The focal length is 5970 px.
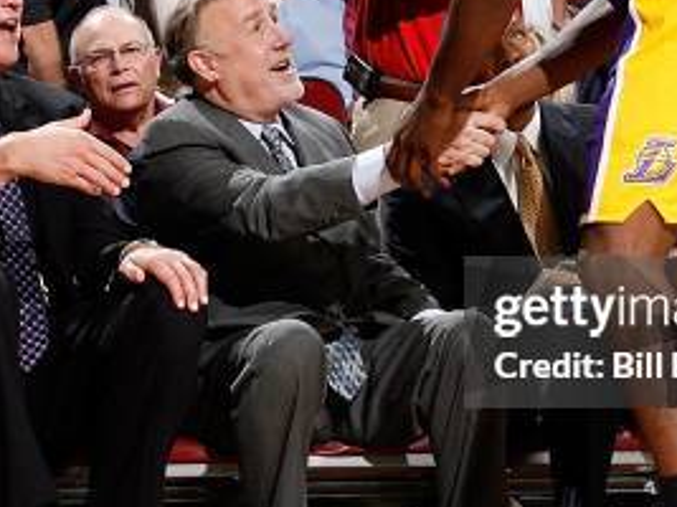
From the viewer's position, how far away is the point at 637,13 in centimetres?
1072

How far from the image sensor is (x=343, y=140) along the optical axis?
42.4 ft

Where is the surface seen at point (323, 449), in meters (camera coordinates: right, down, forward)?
(-0.03, 0.40, 12.18)

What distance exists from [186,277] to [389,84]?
2.17 m

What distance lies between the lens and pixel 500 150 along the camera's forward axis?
1277cm

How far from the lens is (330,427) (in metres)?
12.3

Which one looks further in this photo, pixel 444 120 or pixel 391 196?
pixel 391 196

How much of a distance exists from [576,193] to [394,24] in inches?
29.2

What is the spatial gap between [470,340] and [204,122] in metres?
0.73

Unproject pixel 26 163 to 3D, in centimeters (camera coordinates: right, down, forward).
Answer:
(-57, -16, 1090)

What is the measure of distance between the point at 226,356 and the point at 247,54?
2.60 feet

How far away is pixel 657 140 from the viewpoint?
10.5 m

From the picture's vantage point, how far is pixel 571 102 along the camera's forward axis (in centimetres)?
1430

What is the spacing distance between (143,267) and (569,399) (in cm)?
114

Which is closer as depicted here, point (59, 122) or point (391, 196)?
point (59, 122)

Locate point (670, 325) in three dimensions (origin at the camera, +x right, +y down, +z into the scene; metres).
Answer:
(0.60, 0.13, 10.72)

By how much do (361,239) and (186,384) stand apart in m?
1.20

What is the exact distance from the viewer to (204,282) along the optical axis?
451 inches

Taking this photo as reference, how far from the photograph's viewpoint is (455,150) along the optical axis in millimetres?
11038

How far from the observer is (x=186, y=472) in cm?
1192
